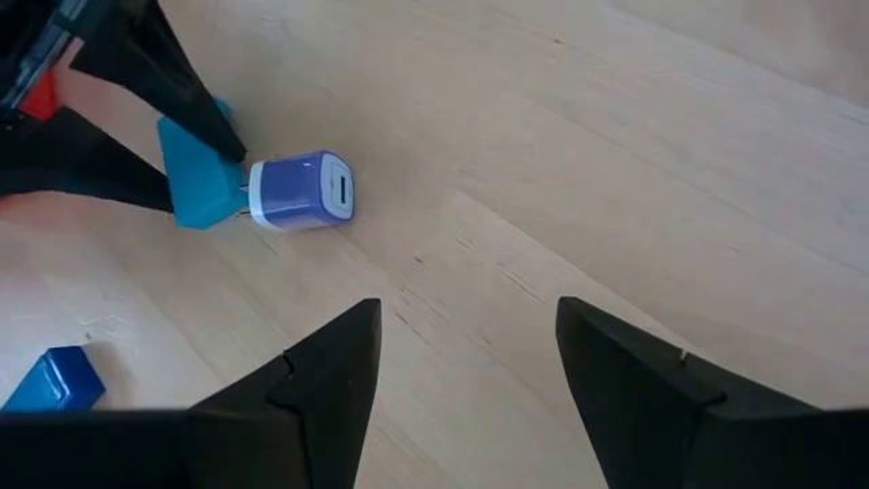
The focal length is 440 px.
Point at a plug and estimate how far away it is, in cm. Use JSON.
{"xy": [303, 192], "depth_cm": 17.9}
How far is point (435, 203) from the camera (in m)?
0.188
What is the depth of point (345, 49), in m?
0.215
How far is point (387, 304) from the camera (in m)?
0.190
